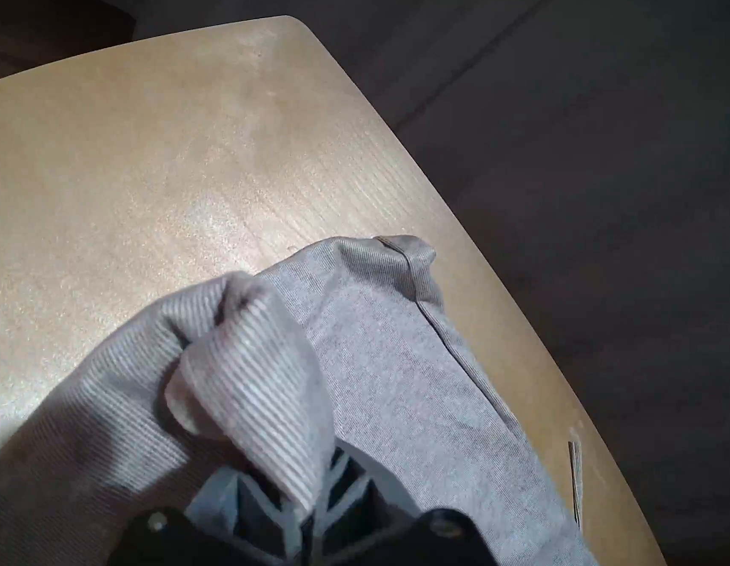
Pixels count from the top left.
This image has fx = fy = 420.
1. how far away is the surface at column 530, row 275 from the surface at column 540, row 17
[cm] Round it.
53 centimeters
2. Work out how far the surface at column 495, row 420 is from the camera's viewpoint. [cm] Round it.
31 centimeters
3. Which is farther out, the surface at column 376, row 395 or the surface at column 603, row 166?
the surface at column 603, row 166
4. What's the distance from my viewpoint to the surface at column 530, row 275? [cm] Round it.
98 centimeters
